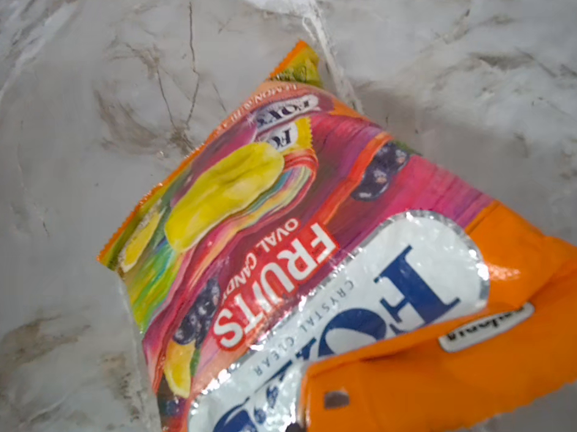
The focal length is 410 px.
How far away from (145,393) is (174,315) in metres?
0.06

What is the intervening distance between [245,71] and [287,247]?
138 millimetres

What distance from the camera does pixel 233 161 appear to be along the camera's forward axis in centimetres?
15.4

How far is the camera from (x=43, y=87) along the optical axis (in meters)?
0.30

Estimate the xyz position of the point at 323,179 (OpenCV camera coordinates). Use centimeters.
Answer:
(1.2, -1.1, 13.1)

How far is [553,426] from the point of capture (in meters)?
0.12

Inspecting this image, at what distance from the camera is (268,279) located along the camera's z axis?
0.12 metres

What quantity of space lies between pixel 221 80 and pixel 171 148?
0.05 m

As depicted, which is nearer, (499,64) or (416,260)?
(416,260)

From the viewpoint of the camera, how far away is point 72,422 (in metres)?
0.19

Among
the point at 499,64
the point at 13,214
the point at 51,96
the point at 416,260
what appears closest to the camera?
the point at 416,260

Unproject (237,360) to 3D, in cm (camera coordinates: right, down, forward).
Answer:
(-1.4, 3.8, 11.6)

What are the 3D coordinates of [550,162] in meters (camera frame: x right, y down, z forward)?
(0.101, -0.019, 0.152)

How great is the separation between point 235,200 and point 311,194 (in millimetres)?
29

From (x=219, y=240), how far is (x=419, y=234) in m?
0.07

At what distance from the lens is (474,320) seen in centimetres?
9.5

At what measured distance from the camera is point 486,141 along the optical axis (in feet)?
0.54

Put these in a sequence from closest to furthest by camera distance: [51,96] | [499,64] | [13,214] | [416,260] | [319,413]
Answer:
[319,413] < [416,260] < [499,64] < [13,214] < [51,96]

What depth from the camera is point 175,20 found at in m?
0.27

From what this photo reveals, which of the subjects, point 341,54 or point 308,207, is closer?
point 308,207

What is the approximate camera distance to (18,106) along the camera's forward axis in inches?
11.82

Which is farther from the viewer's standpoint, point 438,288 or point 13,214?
point 13,214

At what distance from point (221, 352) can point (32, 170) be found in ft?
0.70
